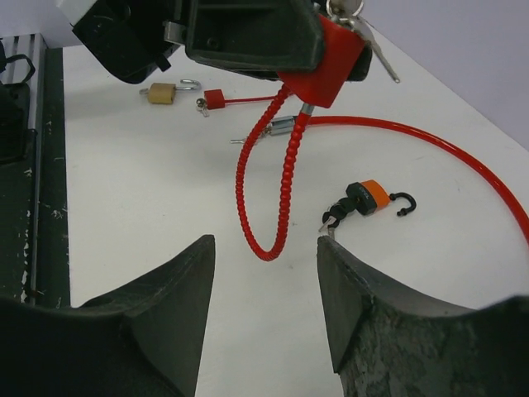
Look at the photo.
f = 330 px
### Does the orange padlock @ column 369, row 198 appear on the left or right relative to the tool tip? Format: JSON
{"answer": "right"}

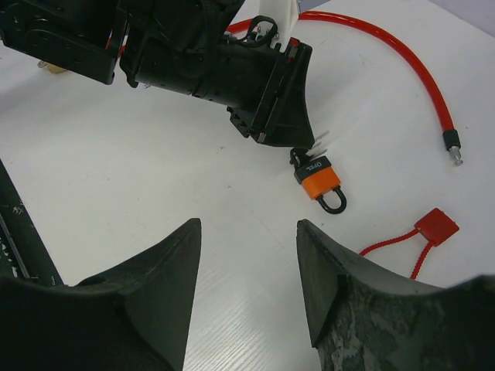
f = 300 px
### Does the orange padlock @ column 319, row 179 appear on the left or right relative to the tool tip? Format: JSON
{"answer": "right"}

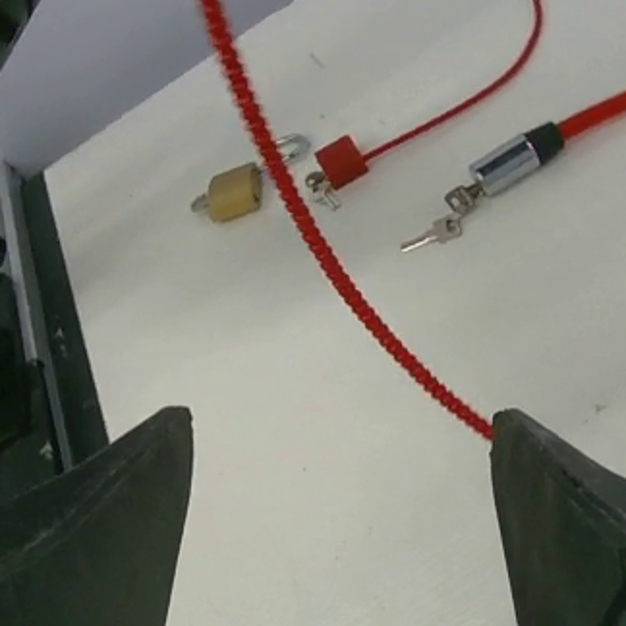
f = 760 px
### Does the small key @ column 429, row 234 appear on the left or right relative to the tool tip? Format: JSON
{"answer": "right"}

